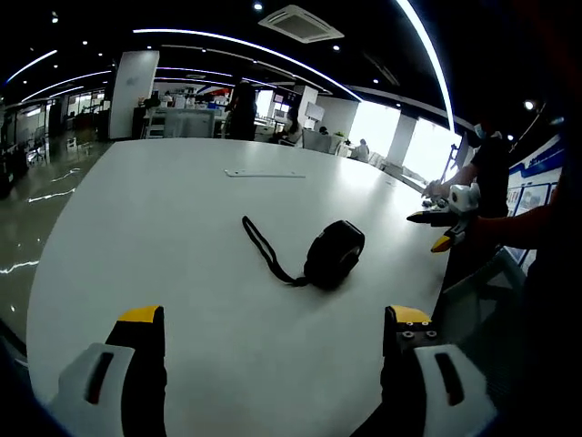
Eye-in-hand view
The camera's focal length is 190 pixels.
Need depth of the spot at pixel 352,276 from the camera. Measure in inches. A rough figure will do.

12 in.

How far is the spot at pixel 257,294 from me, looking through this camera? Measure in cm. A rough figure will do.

22 cm.

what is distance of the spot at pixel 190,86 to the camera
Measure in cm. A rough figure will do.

489 cm.

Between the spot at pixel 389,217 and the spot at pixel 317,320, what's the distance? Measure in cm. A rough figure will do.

54 cm.

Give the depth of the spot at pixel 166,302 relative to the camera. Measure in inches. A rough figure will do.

7 in.

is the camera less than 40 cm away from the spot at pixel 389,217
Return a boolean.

False

